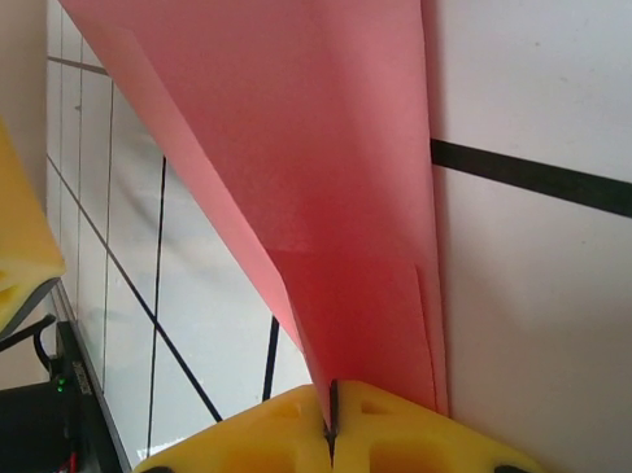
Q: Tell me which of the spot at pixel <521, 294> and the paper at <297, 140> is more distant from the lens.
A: the paper at <297, 140>
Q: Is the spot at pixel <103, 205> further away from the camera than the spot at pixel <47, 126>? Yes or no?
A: no
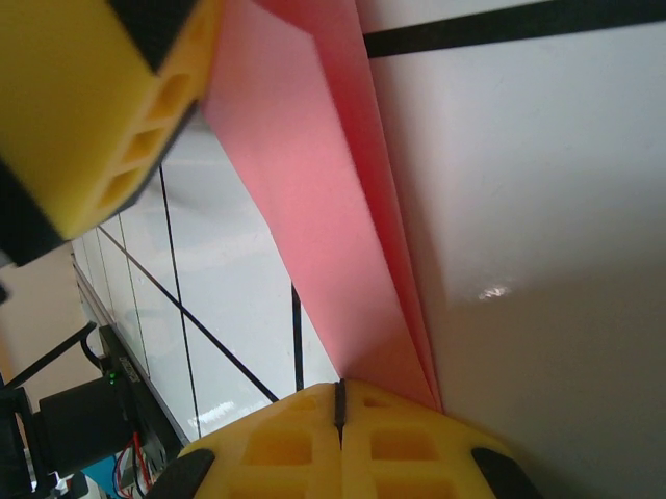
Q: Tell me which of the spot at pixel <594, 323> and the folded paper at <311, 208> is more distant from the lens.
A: the folded paper at <311, 208>
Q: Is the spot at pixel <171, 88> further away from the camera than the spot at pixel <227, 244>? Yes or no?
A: no
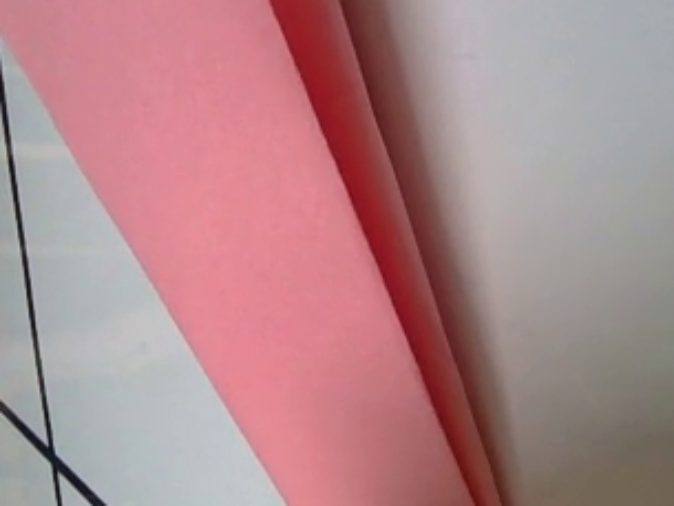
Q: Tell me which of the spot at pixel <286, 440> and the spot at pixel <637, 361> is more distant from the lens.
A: the spot at pixel <286, 440>
